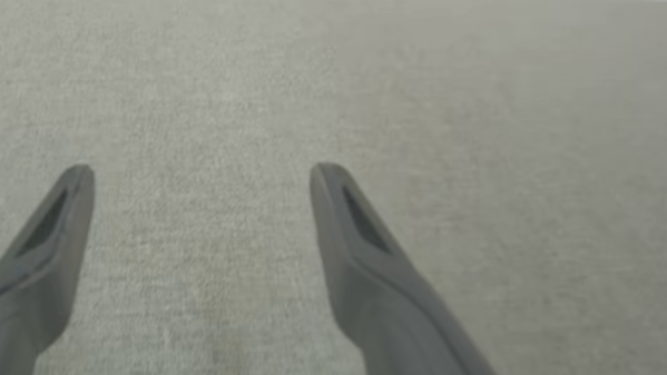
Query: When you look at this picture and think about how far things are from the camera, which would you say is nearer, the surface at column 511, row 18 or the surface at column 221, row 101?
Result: surface at column 221, row 101
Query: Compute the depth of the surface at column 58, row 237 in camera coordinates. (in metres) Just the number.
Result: 0.080
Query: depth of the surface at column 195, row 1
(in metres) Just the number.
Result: 0.329
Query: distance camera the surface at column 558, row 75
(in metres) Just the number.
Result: 0.334
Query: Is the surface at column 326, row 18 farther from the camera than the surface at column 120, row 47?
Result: yes
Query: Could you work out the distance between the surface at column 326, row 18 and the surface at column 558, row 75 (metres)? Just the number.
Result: 0.134
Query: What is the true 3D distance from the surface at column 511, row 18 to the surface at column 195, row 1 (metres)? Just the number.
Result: 0.214
